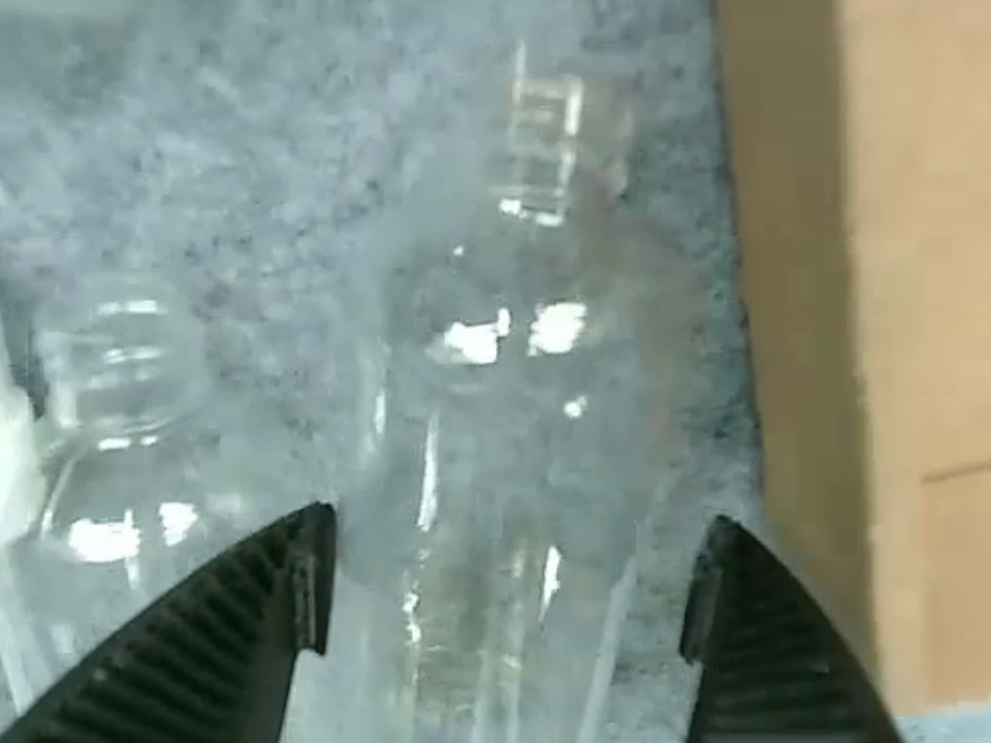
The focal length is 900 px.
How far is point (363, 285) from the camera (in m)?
0.126
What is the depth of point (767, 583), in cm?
10.4
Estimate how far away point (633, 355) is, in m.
0.133
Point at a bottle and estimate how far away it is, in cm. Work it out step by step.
Pixel: (497, 513)
Edges: (382, 434), (654, 480)
Size in pixels = sqrt((654 - 382)^2 + (480 - 434)^2) = 276 px
Physical size ≈ 4.5 cm
Distance = focal length * physical size / size in pixels = 900 * 4.5 / 276 = 14.7 cm
